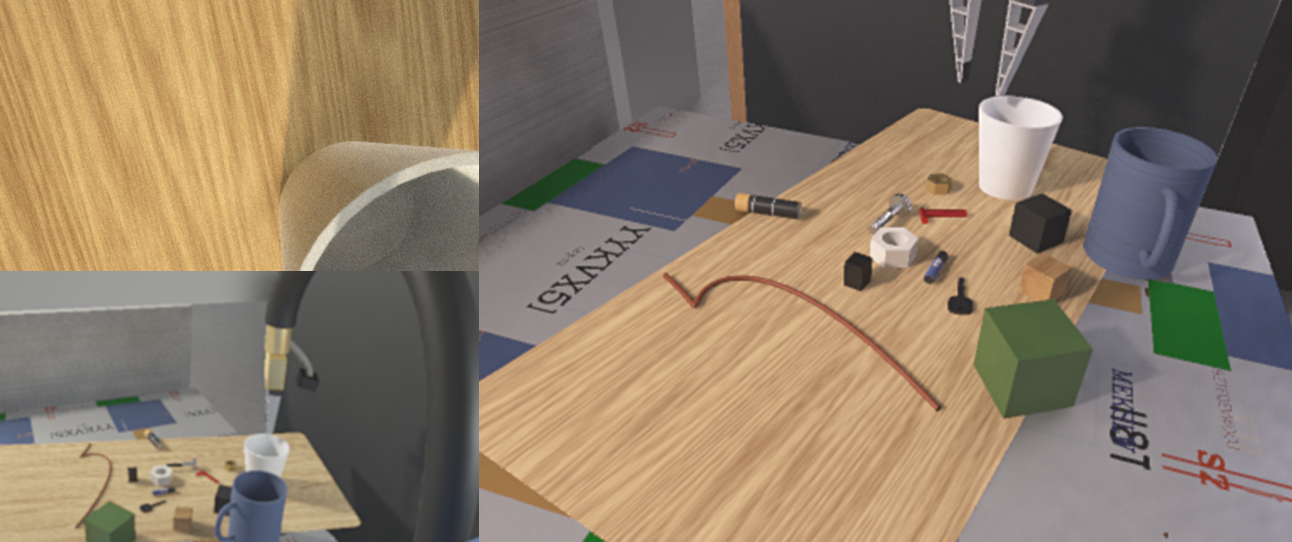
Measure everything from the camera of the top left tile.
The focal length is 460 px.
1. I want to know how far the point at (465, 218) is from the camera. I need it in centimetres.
Approximately 17.5 centimetres.
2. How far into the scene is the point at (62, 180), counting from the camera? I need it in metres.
Approximately 0.195 metres.
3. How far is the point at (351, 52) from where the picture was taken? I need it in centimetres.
Approximately 19.8 centimetres.
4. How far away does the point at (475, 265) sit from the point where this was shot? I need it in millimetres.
Approximately 170 millimetres.
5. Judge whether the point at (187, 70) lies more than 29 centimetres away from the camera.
No.
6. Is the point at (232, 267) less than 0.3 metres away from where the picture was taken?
Yes.
